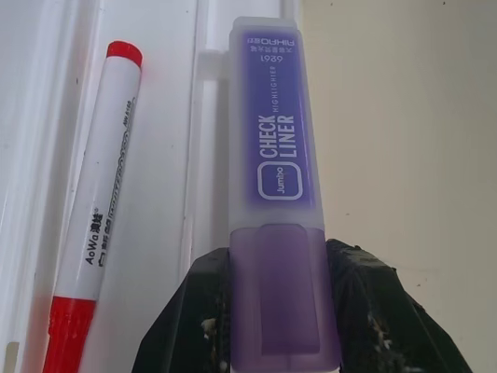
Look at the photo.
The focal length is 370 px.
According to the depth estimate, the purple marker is 81 mm from the camera.
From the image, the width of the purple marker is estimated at 24 mm.
